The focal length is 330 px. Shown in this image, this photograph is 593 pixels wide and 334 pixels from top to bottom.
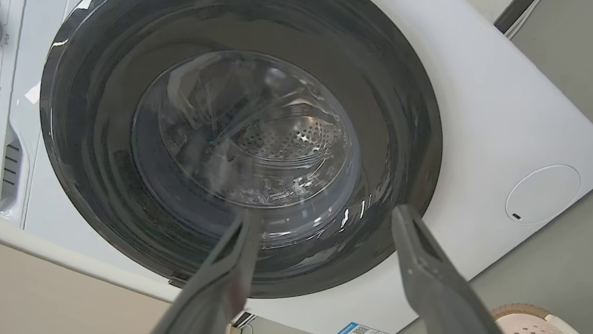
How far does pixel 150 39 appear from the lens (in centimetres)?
36.9

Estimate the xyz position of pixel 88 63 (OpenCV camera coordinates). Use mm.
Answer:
(-223, -111, 375)

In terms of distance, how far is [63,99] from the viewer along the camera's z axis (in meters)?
0.39

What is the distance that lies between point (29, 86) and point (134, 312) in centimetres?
136.6

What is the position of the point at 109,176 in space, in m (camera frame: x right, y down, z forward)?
(-0.254, 0.013, 0.467)

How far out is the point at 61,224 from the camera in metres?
0.54

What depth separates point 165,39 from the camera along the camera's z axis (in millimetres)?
370

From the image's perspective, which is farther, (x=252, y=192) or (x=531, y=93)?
(x=252, y=192)

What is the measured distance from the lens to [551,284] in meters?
0.45

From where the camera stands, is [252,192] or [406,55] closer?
[406,55]

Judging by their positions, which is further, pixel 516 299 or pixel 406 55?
pixel 516 299

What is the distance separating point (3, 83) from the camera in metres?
0.42

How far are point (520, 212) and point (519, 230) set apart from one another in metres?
0.04

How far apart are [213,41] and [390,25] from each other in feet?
0.62

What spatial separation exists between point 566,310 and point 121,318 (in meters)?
1.63

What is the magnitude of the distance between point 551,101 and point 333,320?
1.608 feet

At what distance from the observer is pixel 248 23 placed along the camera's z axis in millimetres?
356

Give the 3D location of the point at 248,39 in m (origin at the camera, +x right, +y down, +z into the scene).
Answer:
(-0.051, -0.137, 0.369)

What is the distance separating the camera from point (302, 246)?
526mm

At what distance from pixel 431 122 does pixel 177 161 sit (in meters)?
0.35

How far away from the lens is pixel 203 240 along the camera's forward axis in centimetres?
54.9
